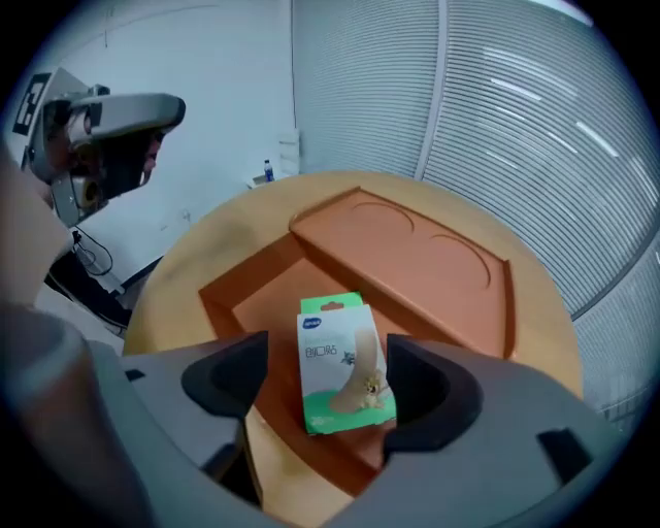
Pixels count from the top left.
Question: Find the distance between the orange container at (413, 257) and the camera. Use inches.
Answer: 5.7 inches

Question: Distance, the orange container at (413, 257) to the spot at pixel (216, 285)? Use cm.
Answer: 19.9 centimetres

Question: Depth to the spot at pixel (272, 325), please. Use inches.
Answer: 6.1 inches

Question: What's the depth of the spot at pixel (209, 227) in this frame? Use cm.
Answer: 29.0 centimetres

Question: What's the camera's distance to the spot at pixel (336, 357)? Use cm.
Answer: 11.9 centimetres

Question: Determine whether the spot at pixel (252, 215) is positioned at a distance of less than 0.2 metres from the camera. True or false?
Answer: false

